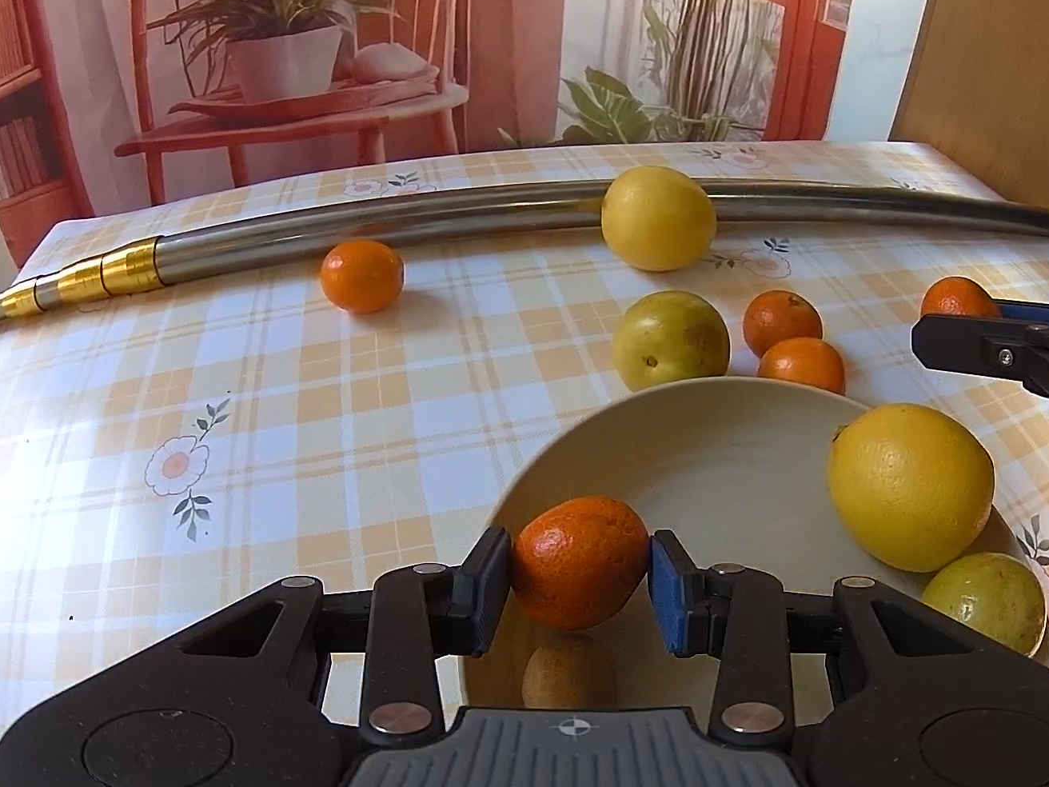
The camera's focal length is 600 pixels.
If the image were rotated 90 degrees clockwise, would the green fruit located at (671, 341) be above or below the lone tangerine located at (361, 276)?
Below.
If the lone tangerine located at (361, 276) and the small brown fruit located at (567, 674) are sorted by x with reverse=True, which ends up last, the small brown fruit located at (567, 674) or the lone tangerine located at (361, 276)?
The lone tangerine.
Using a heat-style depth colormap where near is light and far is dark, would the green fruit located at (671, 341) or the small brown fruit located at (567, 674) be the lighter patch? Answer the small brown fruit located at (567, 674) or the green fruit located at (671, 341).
The small brown fruit.
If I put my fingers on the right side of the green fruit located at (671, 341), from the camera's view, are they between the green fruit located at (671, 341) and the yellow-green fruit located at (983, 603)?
Yes.
